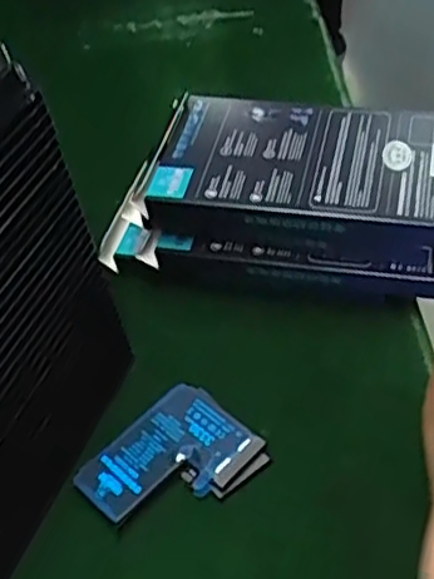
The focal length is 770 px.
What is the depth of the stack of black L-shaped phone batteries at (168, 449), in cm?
37.5
